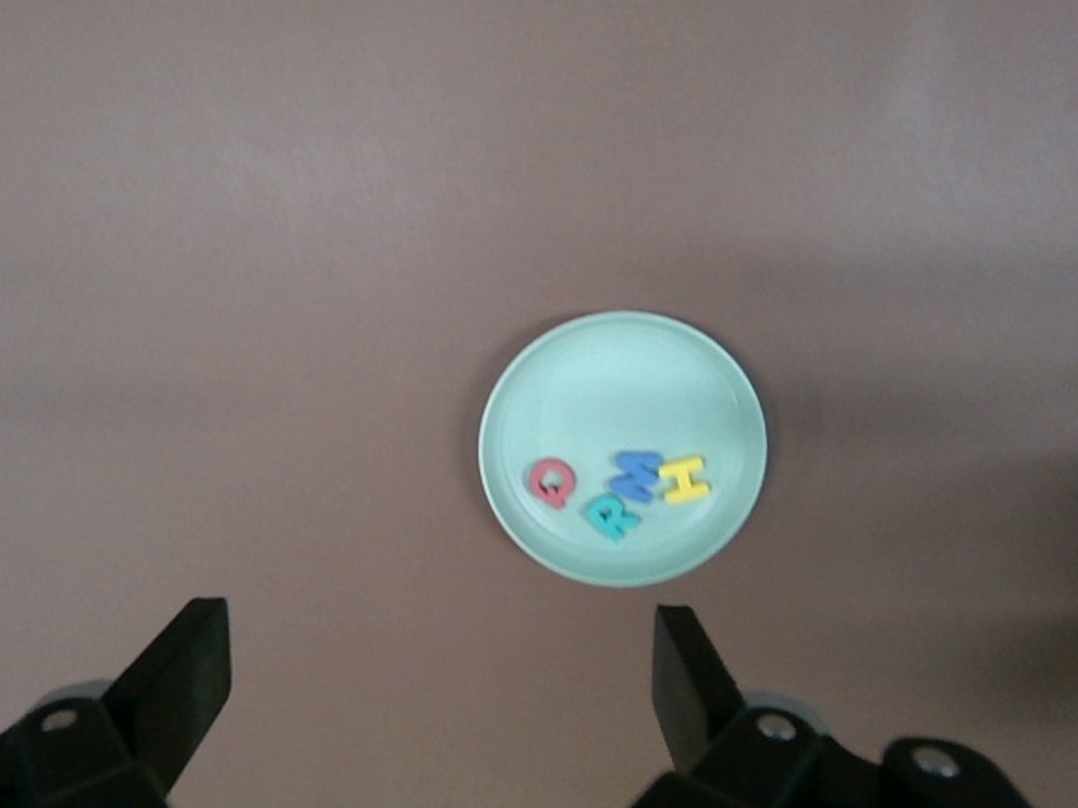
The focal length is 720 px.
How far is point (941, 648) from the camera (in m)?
0.542
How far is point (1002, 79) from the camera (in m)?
0.461
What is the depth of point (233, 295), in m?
0.529
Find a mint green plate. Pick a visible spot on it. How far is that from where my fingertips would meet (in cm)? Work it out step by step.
Where the fingertips would meet: pixel (442, 641), depth: about 16.4 cm
Mint green plate: pixel (617, 380), depth: about 51.5 cm
Forward = object depth - fingertip depth = 51.5 - 16.4 = 35.1 cm
Right of the fingertips: about 10.2 cm
Down from the fingertips: about -5.4 cm
Total distance = sqrt(forward^2 + right^2 + down^2) = sqrt(35.1^2 + 10.2^2 + (-5.4)^2) = 36.9 cm
